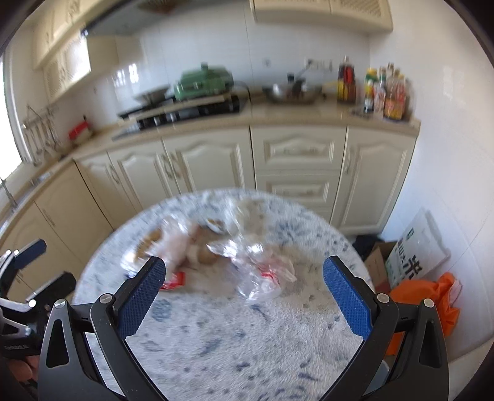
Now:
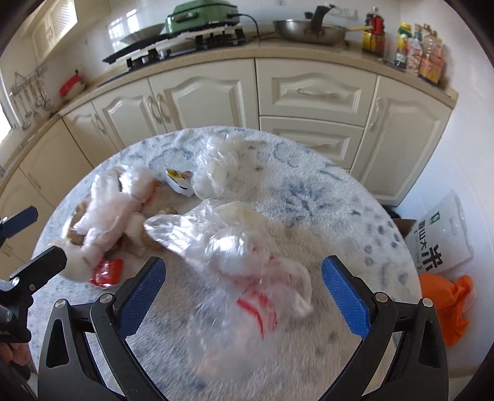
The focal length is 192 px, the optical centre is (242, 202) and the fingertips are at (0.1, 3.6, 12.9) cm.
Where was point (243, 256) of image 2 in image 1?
[262, 252]
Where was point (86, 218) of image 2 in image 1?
[162, 246]
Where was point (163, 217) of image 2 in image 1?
[216, 242]
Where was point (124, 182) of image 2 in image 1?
[181, 226]
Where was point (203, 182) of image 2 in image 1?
[231, 225]
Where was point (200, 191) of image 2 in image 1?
[230, 231]
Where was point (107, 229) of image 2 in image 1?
[178, 252]
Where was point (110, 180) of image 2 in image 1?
[174, 224]
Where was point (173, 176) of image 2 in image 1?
[211, 222]
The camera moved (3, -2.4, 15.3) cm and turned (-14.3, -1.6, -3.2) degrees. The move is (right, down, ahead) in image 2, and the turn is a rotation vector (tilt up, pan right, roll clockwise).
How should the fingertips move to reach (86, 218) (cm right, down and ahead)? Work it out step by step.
Same point in image 1: (162, 246)
Lens distortion: too large to triangulate
Depth ~ 14.2 cm
Right of the camera ~ -15.5 cm
Down from the camera ~ 1.6 cm
Offset = (right, down, depth) - fingertips = (-15.5, 1.6, 14.2) - (0.1, 3.6, 12.9) = (-15.6, -2.0, 1.3) cm
Between the fingers? no
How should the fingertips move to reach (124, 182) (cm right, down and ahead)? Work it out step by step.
Same point in image 1: (181, 226)
Lens distortion: too large to triangulate
Depth ~ 17.7 cm
Right of the camera ~ -12.8 cm
Down from the camera ~ -2.1 cm
Offset = (right, down, depth) - fingertips = (-12.8, -2.1, 17.7) - (0.1, 3.6, 12.9) = (-12.9, -5.7, 4.8) cm
Between the fingers? no
